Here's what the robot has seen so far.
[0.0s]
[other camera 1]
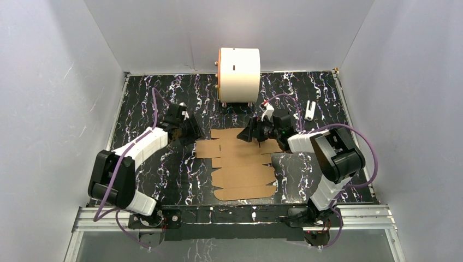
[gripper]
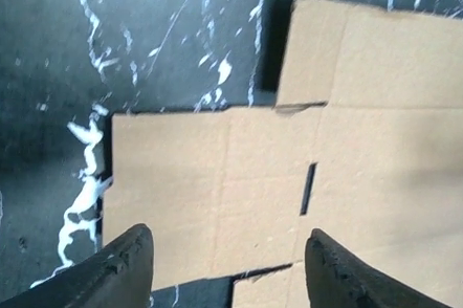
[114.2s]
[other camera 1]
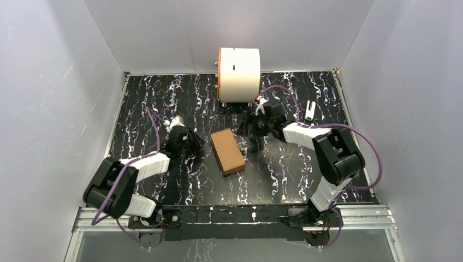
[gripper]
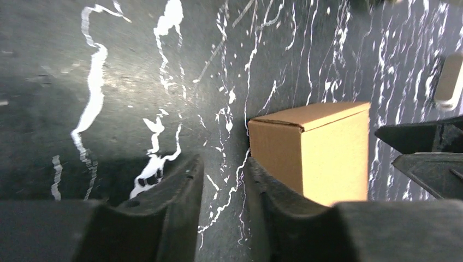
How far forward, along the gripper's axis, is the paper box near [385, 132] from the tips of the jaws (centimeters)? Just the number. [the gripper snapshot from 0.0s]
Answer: 9.8
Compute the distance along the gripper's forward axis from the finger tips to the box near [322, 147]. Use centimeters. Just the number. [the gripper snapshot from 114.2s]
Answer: 1.6
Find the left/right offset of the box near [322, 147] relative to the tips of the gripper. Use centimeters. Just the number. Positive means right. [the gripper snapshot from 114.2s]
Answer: 6.9
